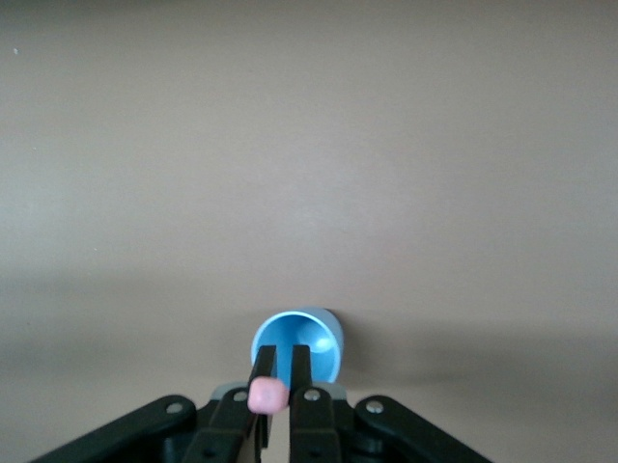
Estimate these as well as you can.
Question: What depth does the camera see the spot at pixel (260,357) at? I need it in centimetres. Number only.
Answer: 14.7

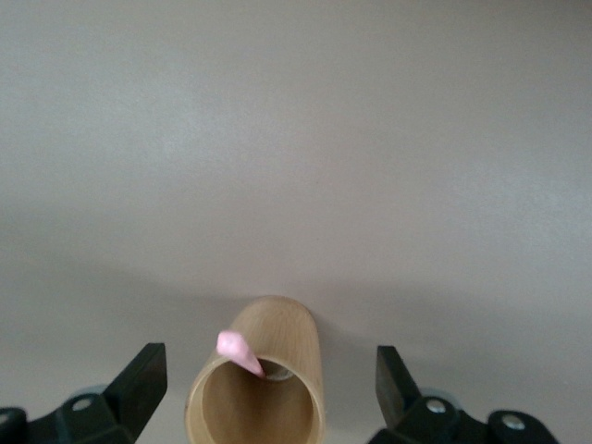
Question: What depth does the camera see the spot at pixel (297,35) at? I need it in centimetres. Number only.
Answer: 29.9

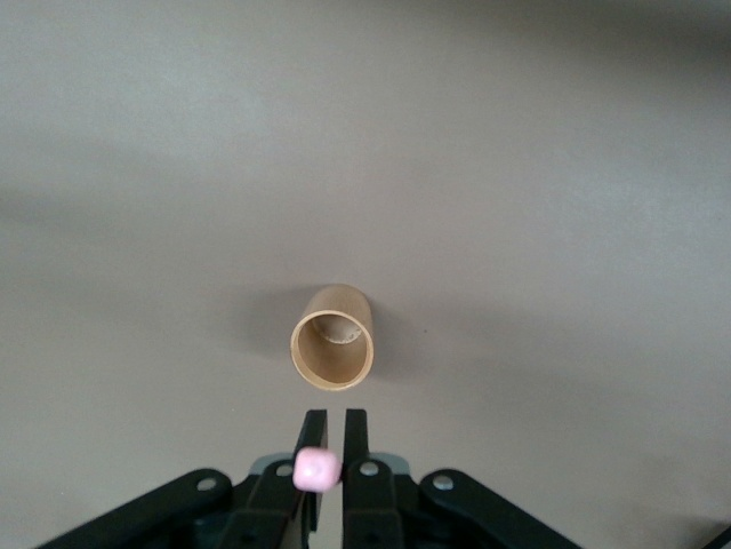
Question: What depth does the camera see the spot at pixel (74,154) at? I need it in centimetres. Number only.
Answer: 50.4

